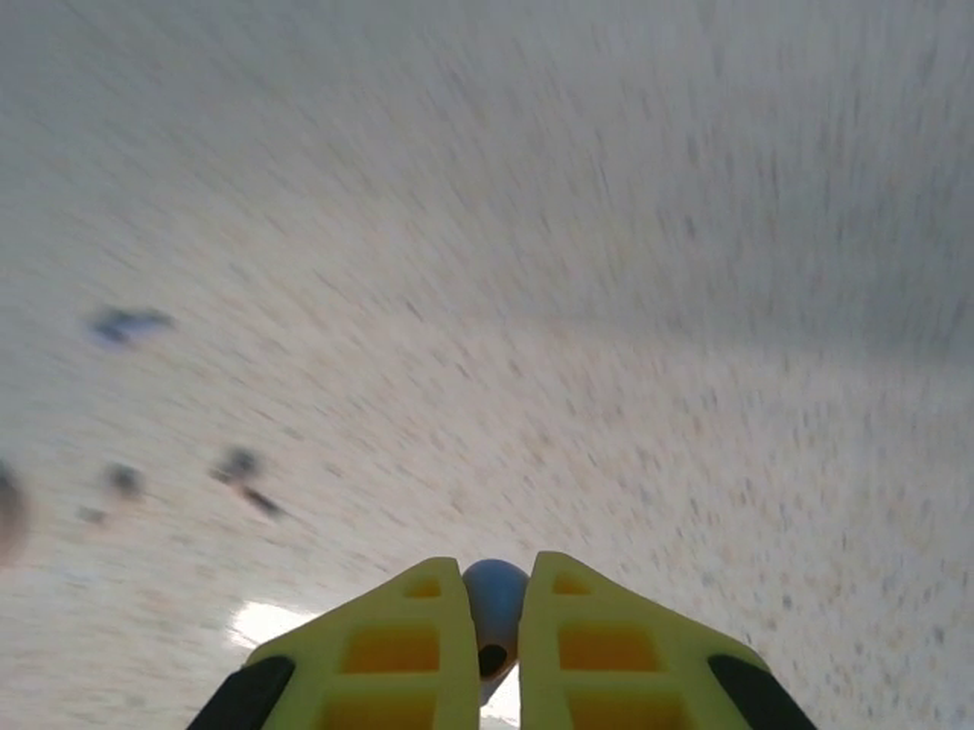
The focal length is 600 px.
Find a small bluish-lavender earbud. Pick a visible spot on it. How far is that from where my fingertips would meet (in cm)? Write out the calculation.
Where the fingertips would meet: at (498, 592), depth ~ 9.3 cm
Small bluish-lavender earbud: at (493, 606), depth ~ 8.2 cm
Forward = object depth - fingertip depth = 8.2 - 9.3 = -1.1 cm
Right of the fingertips ~ -0.1 cm
Down from the fingertips ~ -0.2 cm
Distance = sqrt(forward**2 + right**2 + down**2) = sqrt((-1.1)**2 + (-0.1)**2 + (-0.2)**2) = 1.1 cm
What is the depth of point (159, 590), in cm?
25.8
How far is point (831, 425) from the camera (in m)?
0.22
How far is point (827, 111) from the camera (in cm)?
22.4
